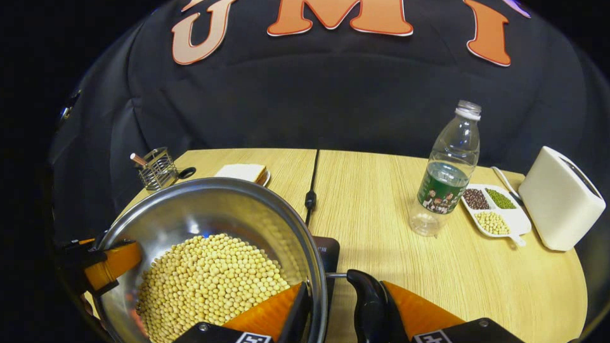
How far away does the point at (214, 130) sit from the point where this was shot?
657 millimeters

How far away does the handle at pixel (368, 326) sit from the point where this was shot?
76 millimeters

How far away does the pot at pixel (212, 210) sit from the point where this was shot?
239 millimeters

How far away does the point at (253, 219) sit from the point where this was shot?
220 millimeters

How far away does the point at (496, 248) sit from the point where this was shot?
213 millimeters

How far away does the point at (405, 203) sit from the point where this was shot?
357 millimeters

